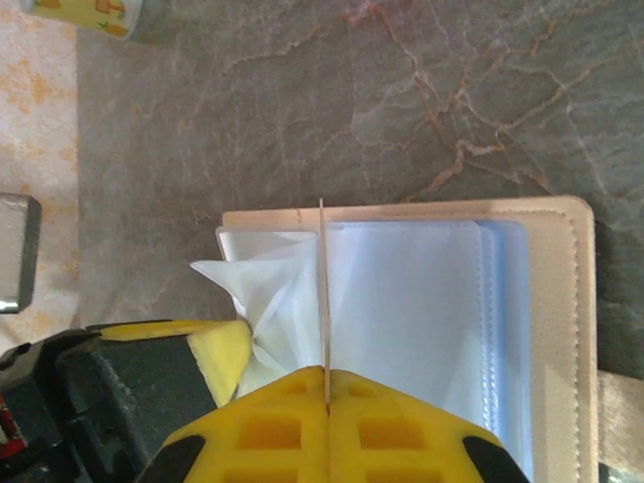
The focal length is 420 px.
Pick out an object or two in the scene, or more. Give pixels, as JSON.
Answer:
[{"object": "clear sleeves", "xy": [414, 301]}]

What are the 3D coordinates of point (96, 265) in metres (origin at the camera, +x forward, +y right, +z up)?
(0.413, -0.220, -0.023)

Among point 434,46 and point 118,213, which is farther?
point 118,213

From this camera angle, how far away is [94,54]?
0.383 metres

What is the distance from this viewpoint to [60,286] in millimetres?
541

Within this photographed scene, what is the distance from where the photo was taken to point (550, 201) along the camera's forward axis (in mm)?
100

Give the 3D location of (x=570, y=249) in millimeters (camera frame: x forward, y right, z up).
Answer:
(96, 58, -2)

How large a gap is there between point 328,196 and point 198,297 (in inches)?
5.00

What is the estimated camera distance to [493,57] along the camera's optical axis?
11.3cm

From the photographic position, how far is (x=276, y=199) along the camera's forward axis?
18.9 cm

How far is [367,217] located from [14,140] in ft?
1.676

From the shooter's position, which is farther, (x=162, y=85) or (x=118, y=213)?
(x=118, y=213)

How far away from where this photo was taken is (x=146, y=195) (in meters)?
0.305

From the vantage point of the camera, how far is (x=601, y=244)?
96 mm

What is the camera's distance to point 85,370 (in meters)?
0.152

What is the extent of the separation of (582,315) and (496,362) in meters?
0.024

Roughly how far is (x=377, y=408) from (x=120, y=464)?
0.131 metres

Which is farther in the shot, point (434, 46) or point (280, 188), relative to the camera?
point (280, 188)
